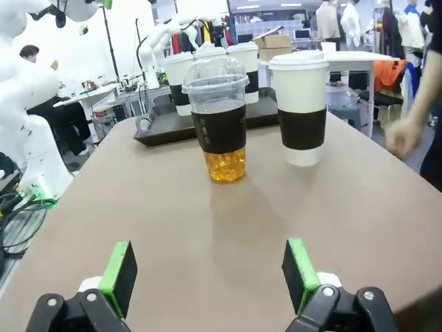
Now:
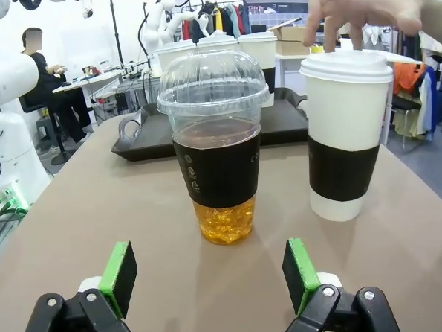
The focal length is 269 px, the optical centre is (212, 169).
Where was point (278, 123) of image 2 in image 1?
[261, 112]
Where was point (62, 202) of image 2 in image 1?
[97, 176]
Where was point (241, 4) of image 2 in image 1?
[227, 15]
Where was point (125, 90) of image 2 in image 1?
[123, 102]
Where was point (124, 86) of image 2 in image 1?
[121, 98]
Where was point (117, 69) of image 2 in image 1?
[113, 83]
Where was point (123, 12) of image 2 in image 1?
[117, 28]
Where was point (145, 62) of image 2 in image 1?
[140, 76]
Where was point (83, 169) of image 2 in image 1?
[109, 155]
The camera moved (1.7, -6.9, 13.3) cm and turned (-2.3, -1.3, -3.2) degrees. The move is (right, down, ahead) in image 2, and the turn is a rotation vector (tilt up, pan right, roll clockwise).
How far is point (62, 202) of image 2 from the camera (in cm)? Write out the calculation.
Same point in image 1: (97, 176)
Lens distortion: too large to triangulate
Depth by eye ≈ 36.7 cm
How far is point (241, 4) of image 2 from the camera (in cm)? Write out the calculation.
Same point in image 1: (227, 15)
Lens distortion: too large to triangulate
Depth by eye ≈ 402.2 cm
